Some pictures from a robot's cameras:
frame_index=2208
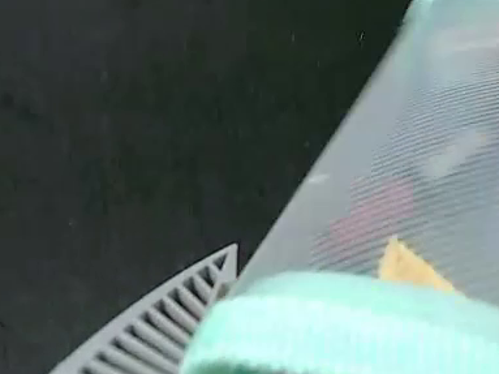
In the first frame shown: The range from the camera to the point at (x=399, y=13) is 25.5cm.
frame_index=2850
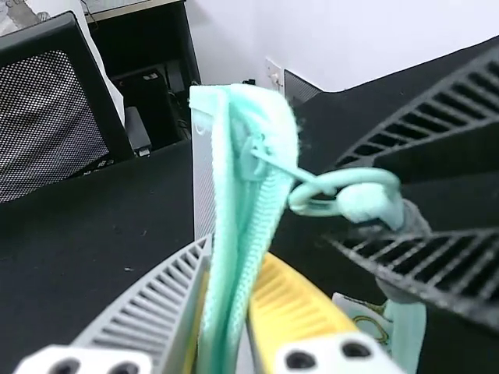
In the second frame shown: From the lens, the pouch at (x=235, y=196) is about 9.4cm away.
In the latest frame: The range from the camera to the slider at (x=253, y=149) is 9.6cm.
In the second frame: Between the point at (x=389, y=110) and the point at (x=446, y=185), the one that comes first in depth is the point at (x=446, y=185).
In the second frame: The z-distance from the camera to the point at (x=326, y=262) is 30.5cm.
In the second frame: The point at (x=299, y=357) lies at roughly 7.1cm from the camera.
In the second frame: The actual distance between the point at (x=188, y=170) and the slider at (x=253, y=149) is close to 32.1cm.
